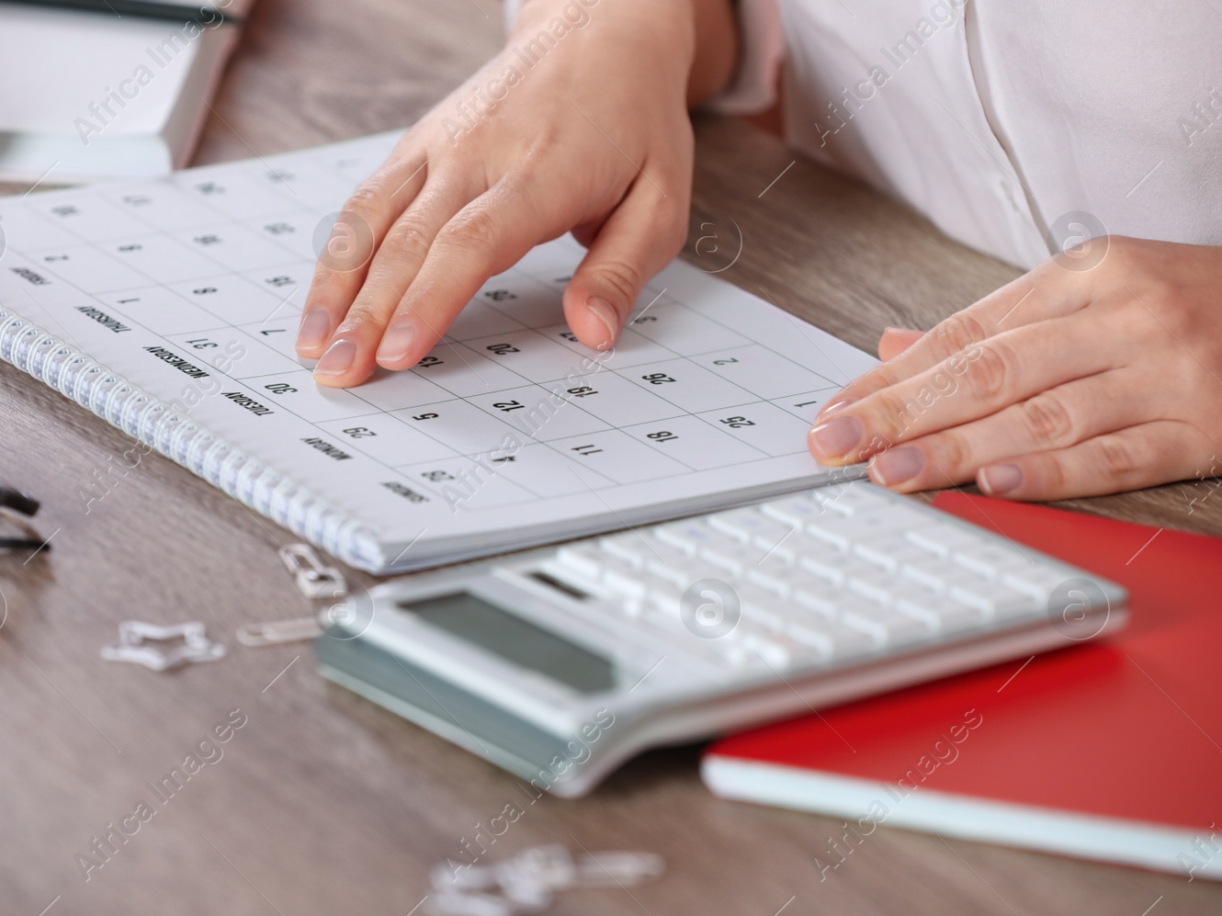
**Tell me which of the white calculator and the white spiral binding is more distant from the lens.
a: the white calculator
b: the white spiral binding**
b: the white spiral binding

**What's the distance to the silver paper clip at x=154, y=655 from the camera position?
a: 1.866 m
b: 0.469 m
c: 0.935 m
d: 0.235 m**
b: 0.469 m

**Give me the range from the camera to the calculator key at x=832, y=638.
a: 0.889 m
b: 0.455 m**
b: 0.455 m

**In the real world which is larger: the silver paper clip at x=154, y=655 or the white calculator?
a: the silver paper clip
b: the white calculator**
b: the white calculator

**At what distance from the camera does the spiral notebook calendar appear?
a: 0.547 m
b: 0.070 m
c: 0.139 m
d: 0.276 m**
a: 0.547 m

